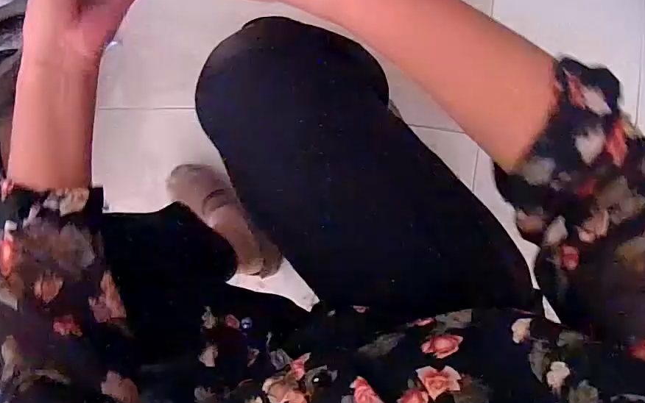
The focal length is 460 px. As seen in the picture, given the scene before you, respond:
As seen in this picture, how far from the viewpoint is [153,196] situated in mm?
884

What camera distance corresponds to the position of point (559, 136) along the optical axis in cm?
21.3

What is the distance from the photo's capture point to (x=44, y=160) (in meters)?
0.25

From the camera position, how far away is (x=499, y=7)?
2.342 ft

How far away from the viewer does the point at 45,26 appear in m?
0.25

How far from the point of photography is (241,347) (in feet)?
1.34

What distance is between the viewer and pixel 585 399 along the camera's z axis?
15.5 centimetres
